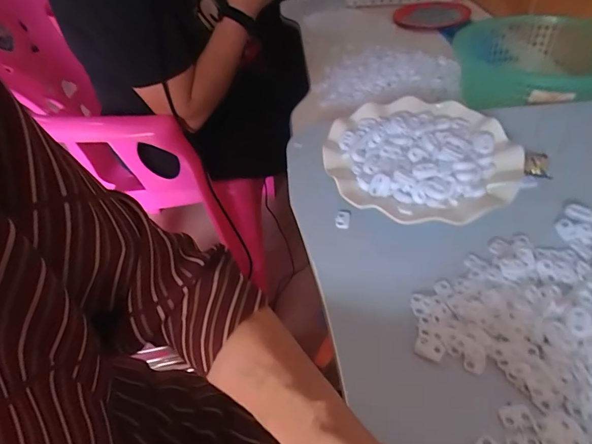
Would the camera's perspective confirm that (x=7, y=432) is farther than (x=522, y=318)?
No

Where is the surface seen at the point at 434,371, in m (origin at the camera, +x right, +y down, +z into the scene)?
(0.091, 0.098, 0.254)

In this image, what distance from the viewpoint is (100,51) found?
750 millimetres

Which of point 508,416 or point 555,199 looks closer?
point 508,416

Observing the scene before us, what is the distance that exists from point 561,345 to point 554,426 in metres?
0.052

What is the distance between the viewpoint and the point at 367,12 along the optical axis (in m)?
0.947

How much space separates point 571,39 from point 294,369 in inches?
25.30

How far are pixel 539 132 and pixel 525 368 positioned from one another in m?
0.263

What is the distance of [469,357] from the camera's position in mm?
255

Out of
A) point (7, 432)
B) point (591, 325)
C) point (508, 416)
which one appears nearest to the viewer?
point (7, 432)

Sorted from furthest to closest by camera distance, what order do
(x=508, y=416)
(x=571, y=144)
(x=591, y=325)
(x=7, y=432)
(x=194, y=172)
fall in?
1. (x=194, y=172)
2. (x=571, y=144)
3. (x=591, y=325)
4. (x=508, y=416)
5. (x=7, y=432)

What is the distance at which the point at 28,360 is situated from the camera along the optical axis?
0.668 feet

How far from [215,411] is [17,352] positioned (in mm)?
232

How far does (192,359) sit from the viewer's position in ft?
0.880

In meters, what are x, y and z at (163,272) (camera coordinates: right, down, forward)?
(-0.092, 0.035, 0.270)

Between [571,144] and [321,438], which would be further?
[571,144]

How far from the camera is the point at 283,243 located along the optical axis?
1184mm

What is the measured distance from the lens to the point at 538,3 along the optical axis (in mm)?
673

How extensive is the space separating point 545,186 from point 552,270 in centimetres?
9.2

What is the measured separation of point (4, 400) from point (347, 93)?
584mm

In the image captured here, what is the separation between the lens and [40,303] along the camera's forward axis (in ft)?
0.674

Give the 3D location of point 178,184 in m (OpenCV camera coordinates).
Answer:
(-0.257, -0.082, 0.851)

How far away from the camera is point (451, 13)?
2.687 feet
